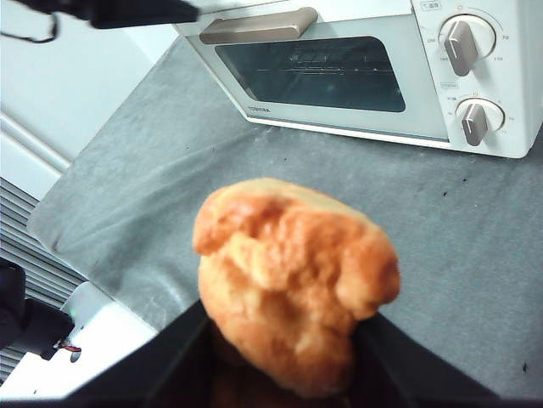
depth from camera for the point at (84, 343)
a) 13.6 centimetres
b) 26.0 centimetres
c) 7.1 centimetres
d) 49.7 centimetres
d)
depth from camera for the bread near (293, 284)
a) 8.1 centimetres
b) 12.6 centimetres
a)
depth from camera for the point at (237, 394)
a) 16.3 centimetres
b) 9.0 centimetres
b)
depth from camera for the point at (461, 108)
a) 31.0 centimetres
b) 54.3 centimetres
a)
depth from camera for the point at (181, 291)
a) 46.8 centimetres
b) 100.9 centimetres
a)
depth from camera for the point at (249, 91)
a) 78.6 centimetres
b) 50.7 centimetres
b)
